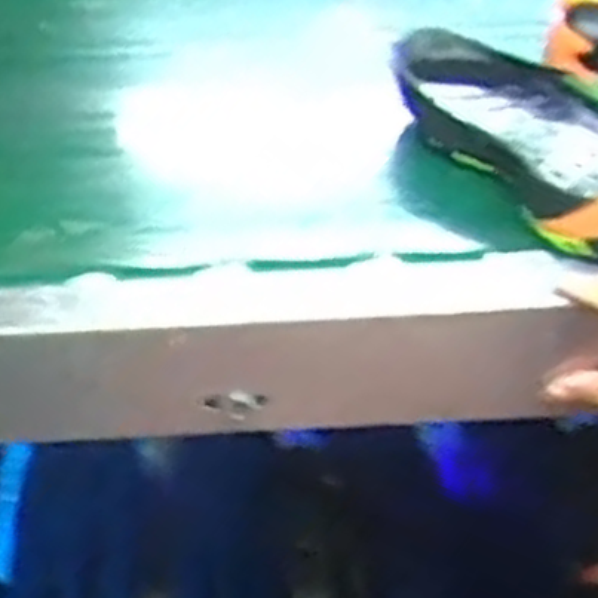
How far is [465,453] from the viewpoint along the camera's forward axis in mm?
884

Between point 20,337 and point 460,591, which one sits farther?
point 460,591

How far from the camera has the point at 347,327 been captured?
0.582 meters

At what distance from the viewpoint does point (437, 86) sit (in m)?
0.724

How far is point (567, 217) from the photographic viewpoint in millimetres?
590

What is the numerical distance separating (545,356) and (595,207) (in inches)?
3.08

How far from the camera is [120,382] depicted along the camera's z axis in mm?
602

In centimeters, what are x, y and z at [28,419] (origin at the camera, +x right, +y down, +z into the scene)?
(-14.7, 6.5, 61.5)

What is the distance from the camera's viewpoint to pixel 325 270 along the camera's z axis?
61.6 cm

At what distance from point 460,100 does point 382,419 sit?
217mm

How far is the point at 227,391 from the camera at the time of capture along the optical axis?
23.88 inches

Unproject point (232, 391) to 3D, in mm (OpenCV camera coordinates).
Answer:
(-35, 49, 606)

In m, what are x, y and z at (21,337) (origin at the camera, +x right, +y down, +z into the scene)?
(-0.141, 0.019, 0.575)

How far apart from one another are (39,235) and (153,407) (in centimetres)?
13.1

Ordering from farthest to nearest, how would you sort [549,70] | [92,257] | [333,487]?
[333,487] → [549,70] → [92,257]

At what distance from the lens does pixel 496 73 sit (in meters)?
0.764

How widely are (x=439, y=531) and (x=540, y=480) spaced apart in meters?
0.109

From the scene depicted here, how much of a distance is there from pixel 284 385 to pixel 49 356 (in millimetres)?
124

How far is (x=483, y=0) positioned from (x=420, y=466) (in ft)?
1.209

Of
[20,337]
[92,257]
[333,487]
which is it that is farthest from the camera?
[333,487]

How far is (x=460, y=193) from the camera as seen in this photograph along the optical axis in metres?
0.697

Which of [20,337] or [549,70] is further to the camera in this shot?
[549,70]

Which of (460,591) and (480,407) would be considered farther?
(460,591)
